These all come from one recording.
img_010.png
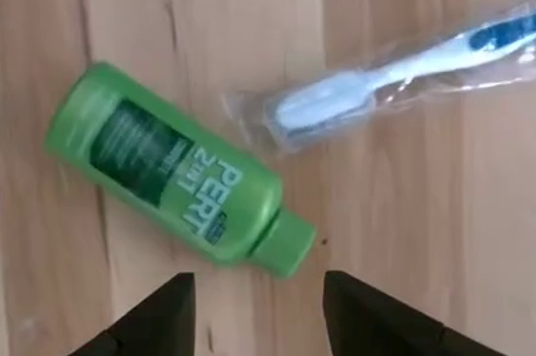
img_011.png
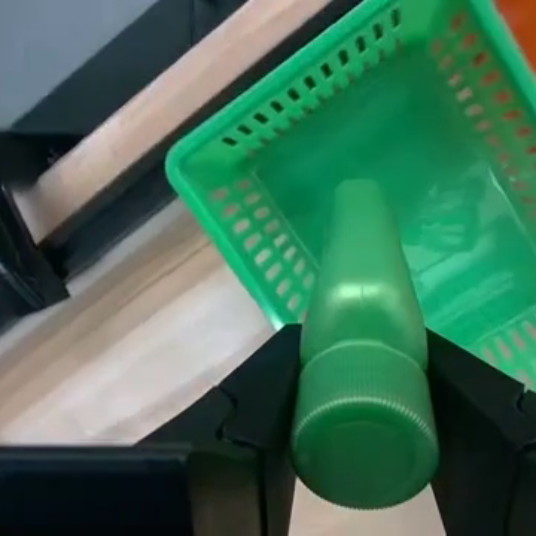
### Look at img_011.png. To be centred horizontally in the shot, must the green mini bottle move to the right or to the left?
left

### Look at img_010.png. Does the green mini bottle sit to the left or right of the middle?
left

